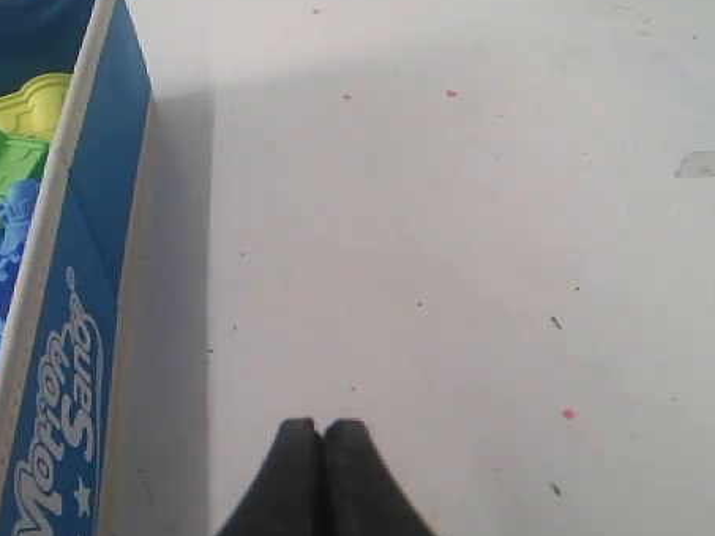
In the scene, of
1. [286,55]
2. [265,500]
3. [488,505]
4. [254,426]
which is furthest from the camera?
[286,55]

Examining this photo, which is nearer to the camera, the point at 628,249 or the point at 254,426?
the point at 254,426

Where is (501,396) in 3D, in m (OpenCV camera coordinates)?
(0.054, 0.049, 0.299)

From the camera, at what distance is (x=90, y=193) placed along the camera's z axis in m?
0.322

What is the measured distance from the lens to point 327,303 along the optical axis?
0.343m

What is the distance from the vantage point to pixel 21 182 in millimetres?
367

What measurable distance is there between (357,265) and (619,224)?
0.395 feet

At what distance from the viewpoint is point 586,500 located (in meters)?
0.265

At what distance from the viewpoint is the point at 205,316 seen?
34.5 cm

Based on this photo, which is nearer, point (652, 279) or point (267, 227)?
point (652, 279)

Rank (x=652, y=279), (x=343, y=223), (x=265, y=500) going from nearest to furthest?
(x=265, y=500)
(x=652, y=279)
(x=343, y=223)

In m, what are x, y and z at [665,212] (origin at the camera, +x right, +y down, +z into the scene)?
(0.140, -0.026, 0.367)

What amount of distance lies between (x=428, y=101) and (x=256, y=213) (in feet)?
0.438

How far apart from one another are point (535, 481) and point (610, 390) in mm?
49

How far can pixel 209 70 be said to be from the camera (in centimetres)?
52.3

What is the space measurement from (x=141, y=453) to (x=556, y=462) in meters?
0.153

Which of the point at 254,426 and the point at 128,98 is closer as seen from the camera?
the point at 254,426

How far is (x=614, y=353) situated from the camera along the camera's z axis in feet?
1.011

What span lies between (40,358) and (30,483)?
4.1 centimetres

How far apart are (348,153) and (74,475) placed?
0.744 ft

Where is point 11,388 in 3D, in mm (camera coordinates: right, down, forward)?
(-109, 38, 240)

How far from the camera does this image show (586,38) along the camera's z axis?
497 millimetres

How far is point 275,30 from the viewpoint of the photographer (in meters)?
0.556
